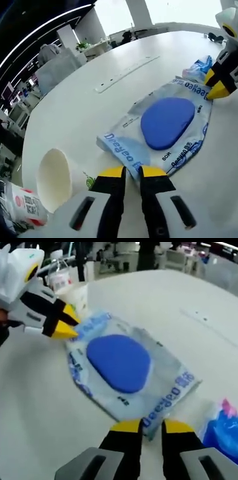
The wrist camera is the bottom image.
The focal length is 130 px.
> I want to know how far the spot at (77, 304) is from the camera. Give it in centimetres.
About 22.8 centimetres.
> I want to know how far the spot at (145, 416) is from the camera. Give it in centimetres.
About 12.3 centimetres.
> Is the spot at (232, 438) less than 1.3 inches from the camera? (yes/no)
No.
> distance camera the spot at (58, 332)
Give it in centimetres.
About 17.8 centimetres.
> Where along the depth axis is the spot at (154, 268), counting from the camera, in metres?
About 2.626 metres.
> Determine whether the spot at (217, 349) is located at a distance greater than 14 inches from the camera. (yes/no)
No.
